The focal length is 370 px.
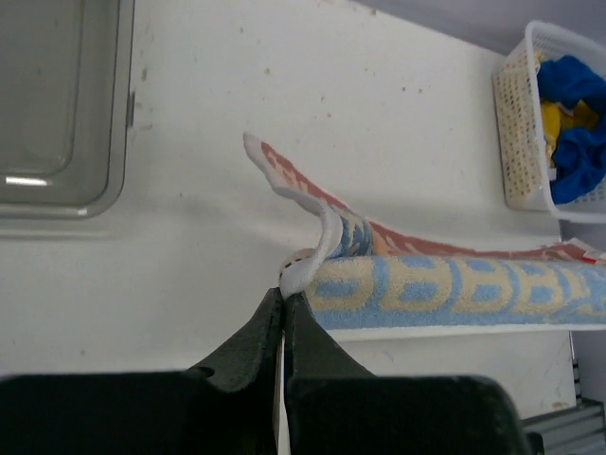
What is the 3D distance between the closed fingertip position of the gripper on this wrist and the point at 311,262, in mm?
15

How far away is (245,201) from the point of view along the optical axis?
0.482 meters

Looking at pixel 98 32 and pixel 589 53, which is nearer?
pixel 98 32

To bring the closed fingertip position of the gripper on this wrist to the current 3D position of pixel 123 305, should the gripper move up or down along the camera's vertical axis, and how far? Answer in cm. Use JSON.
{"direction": "down", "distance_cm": 5.9}

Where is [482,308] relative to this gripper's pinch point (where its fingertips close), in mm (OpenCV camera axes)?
(98, 16, 41)

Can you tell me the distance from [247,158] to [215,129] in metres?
0.055

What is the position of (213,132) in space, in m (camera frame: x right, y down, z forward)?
(-0.124, -0.127, 0.476)

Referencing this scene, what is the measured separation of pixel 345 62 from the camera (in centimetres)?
57.7

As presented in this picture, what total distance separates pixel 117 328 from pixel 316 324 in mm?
378

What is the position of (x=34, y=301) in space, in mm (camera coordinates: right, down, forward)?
(-283, 73, 375)

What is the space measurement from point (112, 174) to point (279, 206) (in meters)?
0.205

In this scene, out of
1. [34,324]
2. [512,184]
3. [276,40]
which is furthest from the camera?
[512,184]

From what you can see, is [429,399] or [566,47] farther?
[566,47]

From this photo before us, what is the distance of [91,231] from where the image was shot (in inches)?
15.92

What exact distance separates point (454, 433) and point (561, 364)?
0.857m

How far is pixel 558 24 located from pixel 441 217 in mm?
440

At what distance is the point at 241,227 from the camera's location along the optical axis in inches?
18.72

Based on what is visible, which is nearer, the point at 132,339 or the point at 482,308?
the point at 482,308

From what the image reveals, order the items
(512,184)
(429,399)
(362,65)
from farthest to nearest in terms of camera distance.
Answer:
(512,184), (362,65), (429,399)

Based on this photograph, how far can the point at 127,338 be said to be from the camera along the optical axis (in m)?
0.406

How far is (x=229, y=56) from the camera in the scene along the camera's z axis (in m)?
0.498

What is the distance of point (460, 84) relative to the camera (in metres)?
0.681

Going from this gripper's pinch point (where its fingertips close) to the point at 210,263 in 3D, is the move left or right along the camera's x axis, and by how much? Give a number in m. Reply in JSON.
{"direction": "left", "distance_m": 0.113}

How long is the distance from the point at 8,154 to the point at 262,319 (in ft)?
1.376

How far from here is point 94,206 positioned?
0.408 m

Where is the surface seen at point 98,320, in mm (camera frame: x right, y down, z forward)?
(-228, 98, 397)

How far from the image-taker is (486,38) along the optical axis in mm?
709
